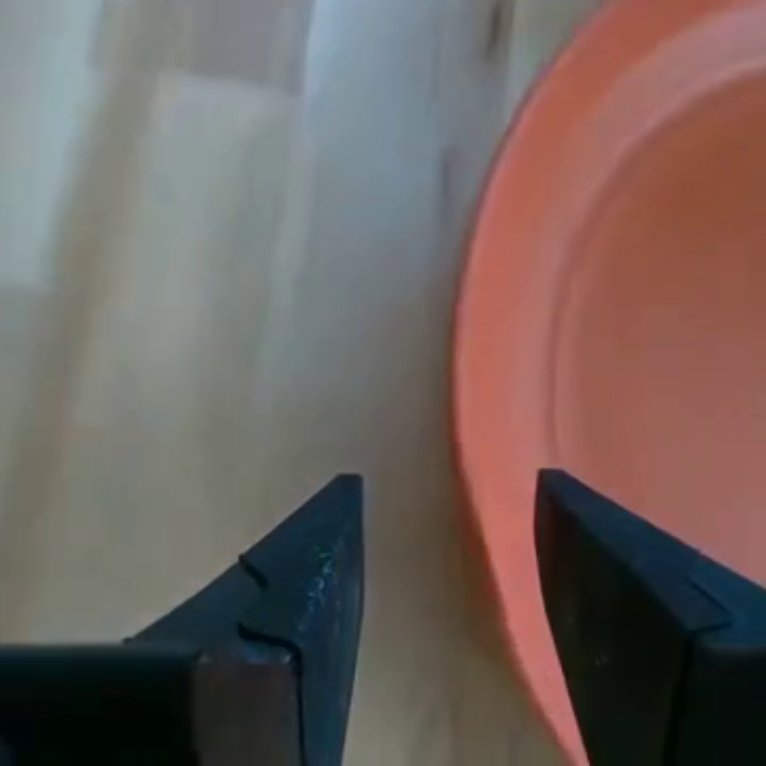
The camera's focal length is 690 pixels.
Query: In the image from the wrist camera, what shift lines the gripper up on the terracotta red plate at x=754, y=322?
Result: right: 6.5 cm, up: 1.8 cm
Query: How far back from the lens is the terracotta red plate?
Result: 14.2 cm
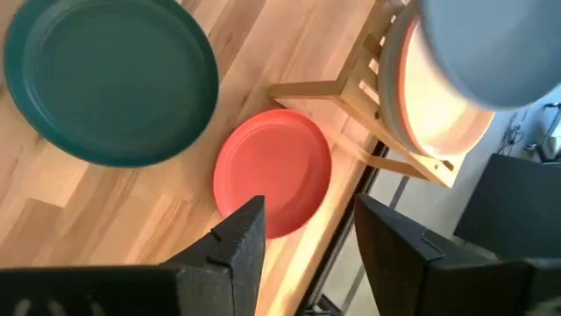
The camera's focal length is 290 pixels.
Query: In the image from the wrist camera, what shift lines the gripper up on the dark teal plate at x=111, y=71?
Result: left: 20.3 cm, up: 3.6 cm
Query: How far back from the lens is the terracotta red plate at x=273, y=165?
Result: 44.0 cm
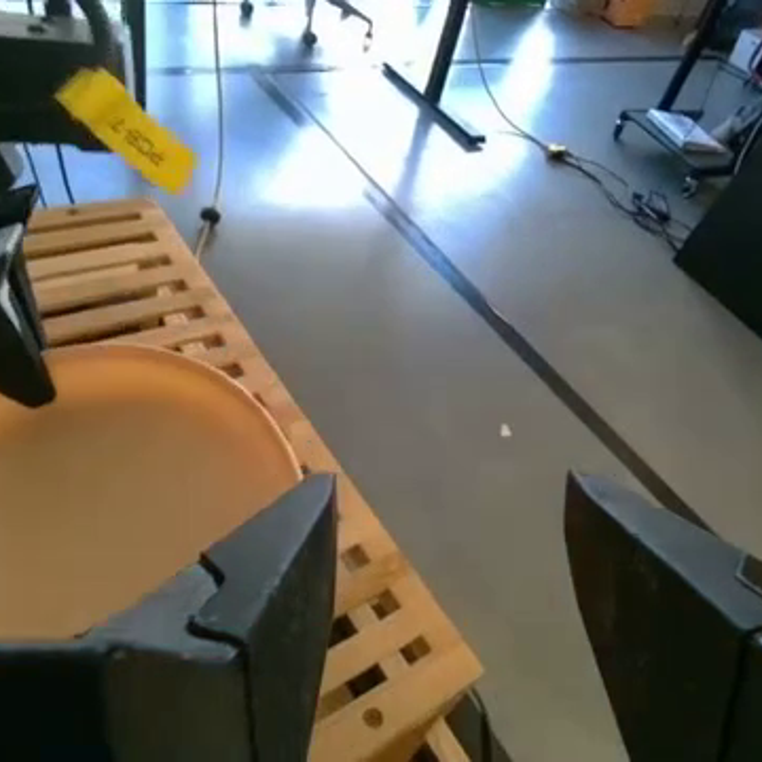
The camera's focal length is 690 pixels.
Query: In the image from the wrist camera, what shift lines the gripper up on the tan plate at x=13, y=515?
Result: left: 15.7 cm, down: 8.5 cm
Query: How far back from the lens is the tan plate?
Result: 26.4 cm
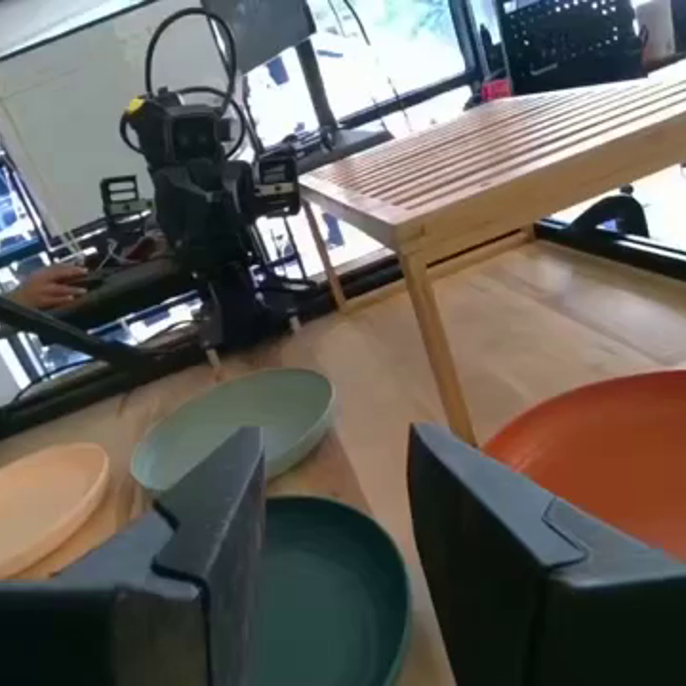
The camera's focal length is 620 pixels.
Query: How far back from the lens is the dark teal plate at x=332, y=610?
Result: 31.5 cm
